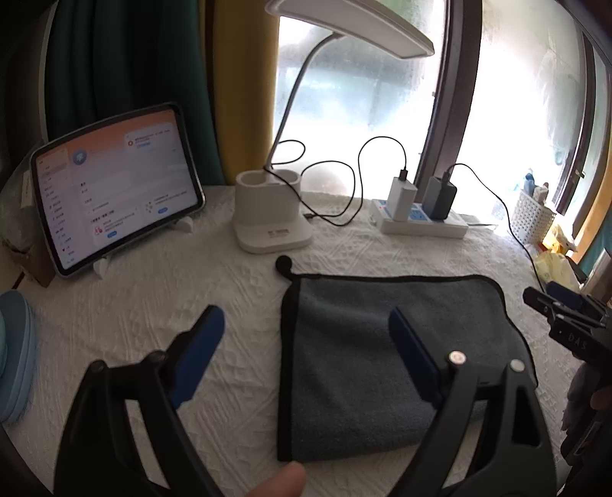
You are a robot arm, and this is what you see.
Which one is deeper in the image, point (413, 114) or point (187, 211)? point (413, 114)
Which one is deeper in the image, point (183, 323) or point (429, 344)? point (183, 323)
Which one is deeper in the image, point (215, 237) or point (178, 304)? point (215, 237)
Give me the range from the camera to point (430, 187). 355 mm
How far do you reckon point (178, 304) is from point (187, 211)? 156 mm
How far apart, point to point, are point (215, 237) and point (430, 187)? 354 mm
